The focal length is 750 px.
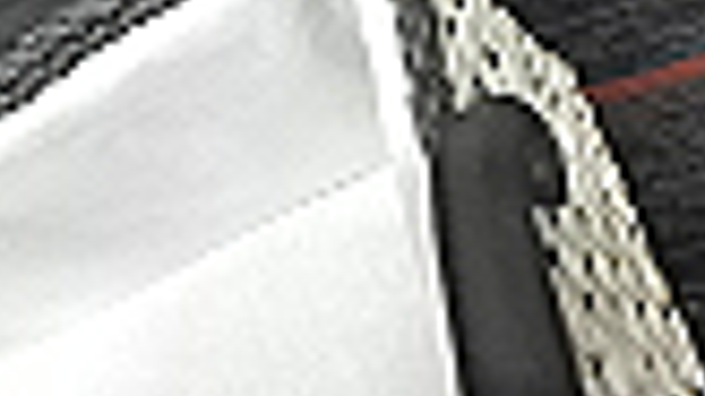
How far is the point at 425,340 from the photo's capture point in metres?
0.31

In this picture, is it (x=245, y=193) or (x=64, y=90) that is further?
(x=245, y=193)

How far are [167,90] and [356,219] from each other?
0.417 ft

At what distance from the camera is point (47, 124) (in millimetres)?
230

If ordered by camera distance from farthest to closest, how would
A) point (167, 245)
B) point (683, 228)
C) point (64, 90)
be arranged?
point (167, 245), point (683, 228), point (64, 90)

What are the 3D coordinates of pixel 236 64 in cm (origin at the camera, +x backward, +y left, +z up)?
(-21.8, 3.3, 3.9)

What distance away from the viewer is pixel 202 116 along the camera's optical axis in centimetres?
24.2

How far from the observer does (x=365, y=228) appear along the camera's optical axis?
0.33 metres

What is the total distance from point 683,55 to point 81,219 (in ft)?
0.79

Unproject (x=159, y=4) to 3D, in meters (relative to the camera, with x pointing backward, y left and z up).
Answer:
(-0.201, 0.051, 0.052)

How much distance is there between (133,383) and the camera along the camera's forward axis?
0.39 meters

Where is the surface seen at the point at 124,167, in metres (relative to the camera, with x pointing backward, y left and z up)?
(-0.265, 0.076, 0.011)

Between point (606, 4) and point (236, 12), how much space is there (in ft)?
0.59

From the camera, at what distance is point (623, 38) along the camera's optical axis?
0.30 metres

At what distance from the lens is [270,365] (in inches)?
13.66

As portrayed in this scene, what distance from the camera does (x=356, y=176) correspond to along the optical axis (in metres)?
0.33

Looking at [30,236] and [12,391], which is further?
[12,391]

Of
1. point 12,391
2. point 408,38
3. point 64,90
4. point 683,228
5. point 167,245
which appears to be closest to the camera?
point 408,38

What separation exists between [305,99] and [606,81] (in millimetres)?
133

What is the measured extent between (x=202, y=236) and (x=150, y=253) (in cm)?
2.4

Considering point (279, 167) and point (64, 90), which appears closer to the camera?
point (64, 90)

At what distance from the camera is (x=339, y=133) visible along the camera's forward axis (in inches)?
11.03

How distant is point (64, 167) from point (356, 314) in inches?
5.20
